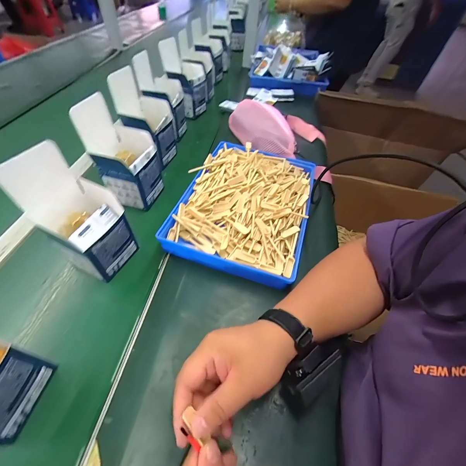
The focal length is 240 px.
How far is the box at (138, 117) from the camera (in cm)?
53.4
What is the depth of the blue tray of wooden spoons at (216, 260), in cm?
47.4
